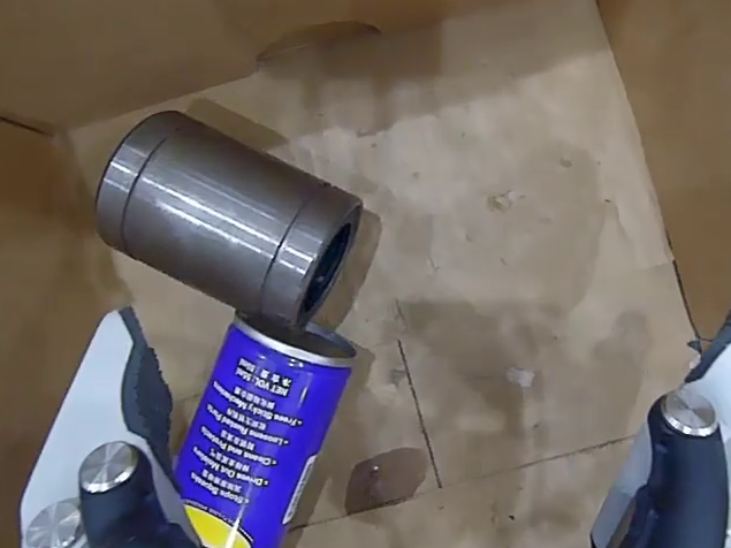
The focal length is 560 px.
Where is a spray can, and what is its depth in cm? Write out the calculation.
Pixel: (279, 379)
Opposite edges: (192, 419), (311, 468)
Size in the image = √((311 − 192)² + (468 − 419)²) = 129 px
Physical size ≈ 4.0 cm
Distance = focal length × physical size / size in the image = 560 × 4.0 / 129 = 17.4 cm
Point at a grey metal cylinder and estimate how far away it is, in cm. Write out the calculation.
Pixel: (243, 227)
Opposite edges: (191, 285), (255, 150)
Size in the image = √((255 − 191)² + (285 − 150)²) = 149 px
Physical size ≈ 4.6 cm
Distance = focal length × physical size / size in the image = 560 × 4.6 / 149 = 17.3 cm
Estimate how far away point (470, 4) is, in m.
0.20
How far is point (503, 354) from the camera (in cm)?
21.2
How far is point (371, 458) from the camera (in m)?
0.22
